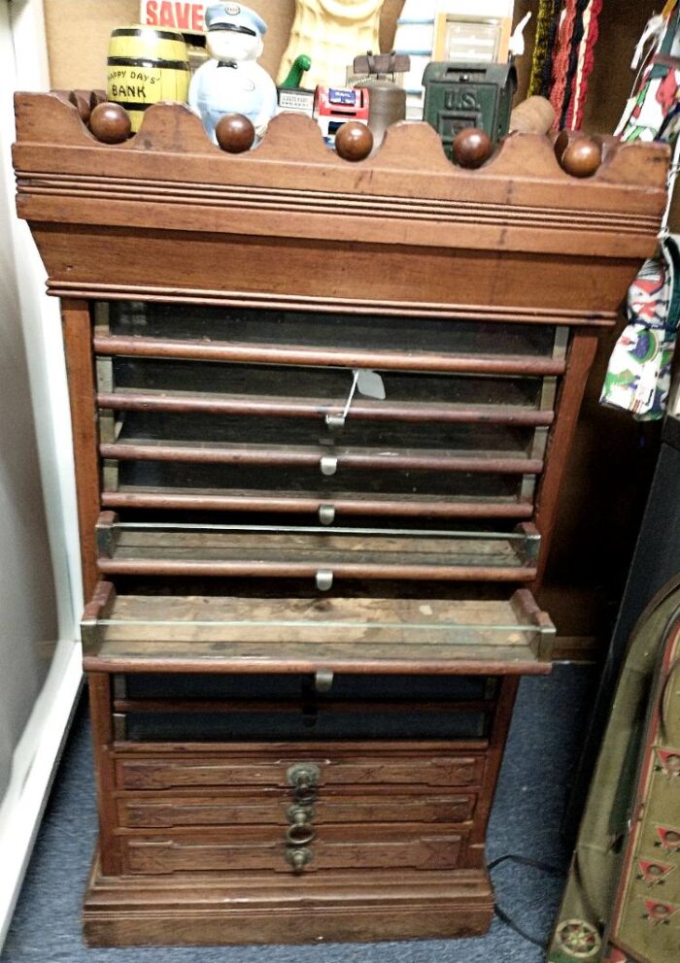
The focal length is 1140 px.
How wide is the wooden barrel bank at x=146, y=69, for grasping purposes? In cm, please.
about 8.1 cm
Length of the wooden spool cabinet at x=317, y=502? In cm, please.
about 85.6 cm
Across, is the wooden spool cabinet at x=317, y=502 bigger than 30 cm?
yes
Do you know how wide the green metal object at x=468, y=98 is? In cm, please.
about 8.9 cm
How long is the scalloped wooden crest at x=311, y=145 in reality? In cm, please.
about 59.1 cm
